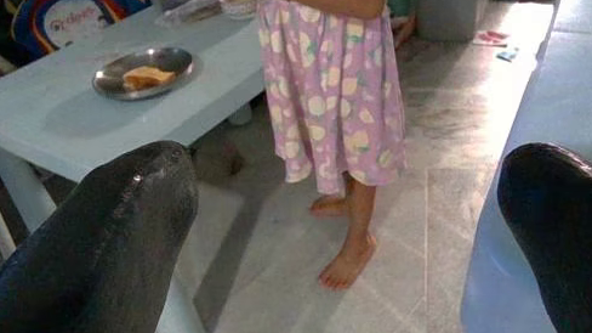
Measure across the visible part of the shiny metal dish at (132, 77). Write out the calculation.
Real span ≈ 17.7 cm
Edge pixels: (94, 87), (192, 62)
Span in the image = √((192 - 94)² + (87 - 62)²) = 101 px
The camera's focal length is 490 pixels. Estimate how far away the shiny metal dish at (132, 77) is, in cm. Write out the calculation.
Distance from the camera = focal length × real span / span in the image = 490 × 17.7 / 101 = 85.9 cm
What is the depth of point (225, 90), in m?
0.86
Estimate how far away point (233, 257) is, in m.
1.16
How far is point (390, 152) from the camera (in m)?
0.89
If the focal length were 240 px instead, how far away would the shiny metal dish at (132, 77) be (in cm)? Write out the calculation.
Distance from the camera = focal length × real span / span in the image = 240 × 17.7 / 101 = 42.1 cm
